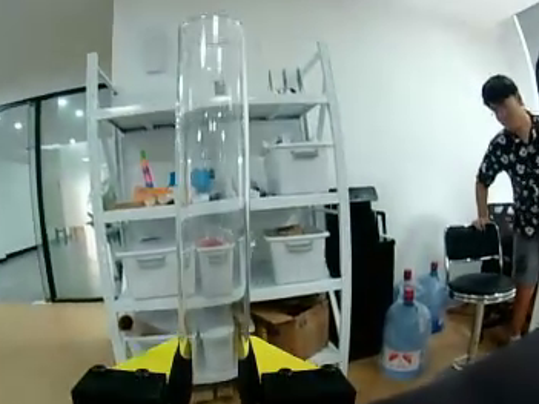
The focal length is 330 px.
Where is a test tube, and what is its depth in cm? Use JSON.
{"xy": [211, 86], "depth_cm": 9.6}
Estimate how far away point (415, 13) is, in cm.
176.2
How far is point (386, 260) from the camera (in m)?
1.64
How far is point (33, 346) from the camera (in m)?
2.09
